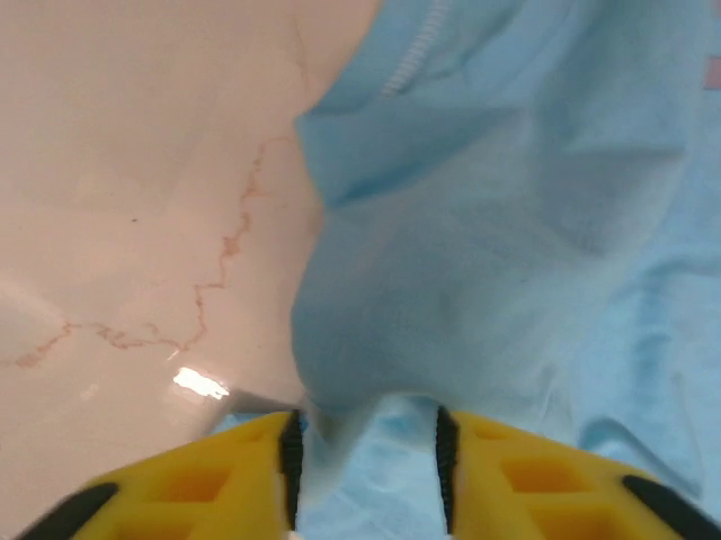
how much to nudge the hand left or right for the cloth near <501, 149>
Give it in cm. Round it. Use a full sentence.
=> Lining my fingers up with the cloth near <501, 149> takes a sideways move of 5cm right.
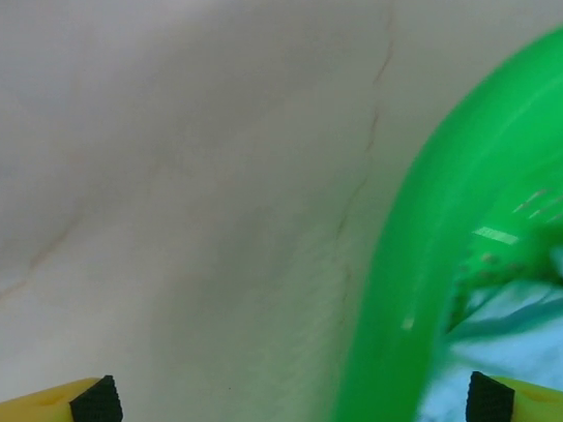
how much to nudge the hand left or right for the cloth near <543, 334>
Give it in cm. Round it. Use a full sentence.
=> Lining my fingers up with the cloth near <543, 334> takes a sideways move of 10cm right.
